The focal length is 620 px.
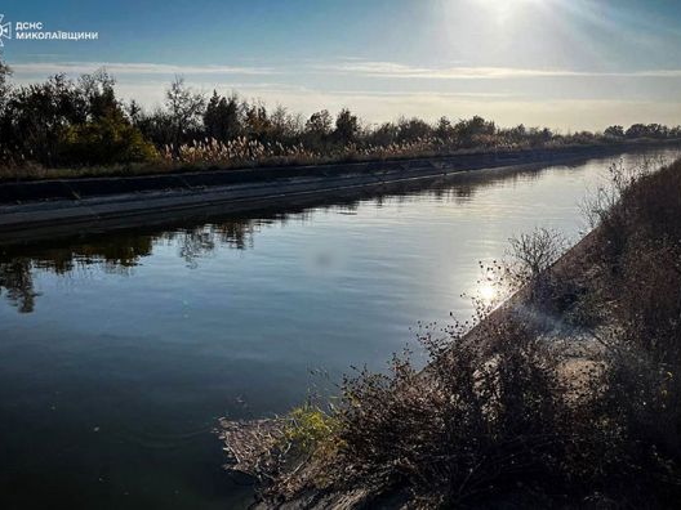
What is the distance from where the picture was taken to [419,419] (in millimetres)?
4370

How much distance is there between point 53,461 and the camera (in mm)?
5607

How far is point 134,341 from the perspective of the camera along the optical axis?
8.85m

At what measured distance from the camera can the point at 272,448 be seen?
18.9 ft

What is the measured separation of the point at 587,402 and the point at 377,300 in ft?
22.3

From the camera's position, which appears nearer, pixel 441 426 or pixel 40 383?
pixel 441 426

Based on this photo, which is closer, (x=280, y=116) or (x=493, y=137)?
(x=280, y=116)

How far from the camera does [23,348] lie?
8.52 meters

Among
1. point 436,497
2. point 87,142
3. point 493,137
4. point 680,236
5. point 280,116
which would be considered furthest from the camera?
point 493,137

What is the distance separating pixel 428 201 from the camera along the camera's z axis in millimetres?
28773

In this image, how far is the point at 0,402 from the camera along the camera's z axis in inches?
267

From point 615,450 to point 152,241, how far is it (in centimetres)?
1529

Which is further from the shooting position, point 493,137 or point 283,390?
point 493,137

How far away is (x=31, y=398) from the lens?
690cm

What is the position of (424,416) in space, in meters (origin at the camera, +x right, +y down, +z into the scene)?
(0.60, 1.14, 4.35)

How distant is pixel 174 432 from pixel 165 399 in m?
0.78

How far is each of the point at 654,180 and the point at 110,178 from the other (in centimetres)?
1895

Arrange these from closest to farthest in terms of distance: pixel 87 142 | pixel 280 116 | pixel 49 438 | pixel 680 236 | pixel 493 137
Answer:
pixel 49 438 → pixel 680 236 → pixel 87 142 → pixel 280 116 → pixel 493 137

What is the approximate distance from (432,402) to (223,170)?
26.4 meters

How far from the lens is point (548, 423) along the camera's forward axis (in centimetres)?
406

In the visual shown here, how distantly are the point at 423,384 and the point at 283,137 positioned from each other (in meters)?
40.7

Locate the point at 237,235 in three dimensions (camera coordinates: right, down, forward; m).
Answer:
(-3.09, -0.60, 18.58)

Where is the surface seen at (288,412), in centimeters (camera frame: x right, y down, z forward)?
(-56, 170, 662)
